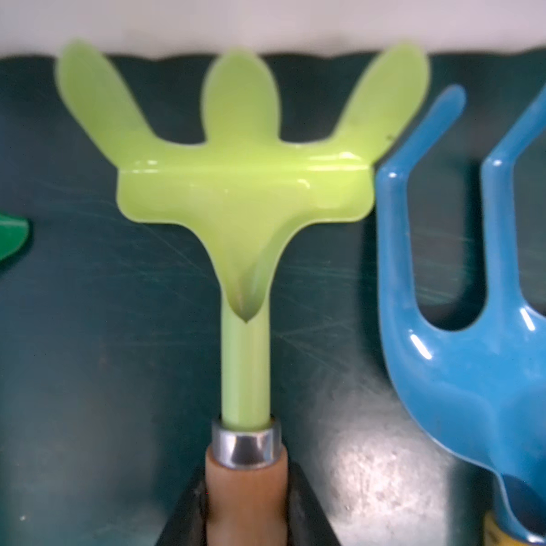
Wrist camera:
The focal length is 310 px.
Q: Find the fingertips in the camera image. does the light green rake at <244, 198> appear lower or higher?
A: higher
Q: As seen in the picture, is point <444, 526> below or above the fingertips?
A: below
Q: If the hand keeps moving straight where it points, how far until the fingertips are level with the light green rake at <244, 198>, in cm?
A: ~2.5 cm
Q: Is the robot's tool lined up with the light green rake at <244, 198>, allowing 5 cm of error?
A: no
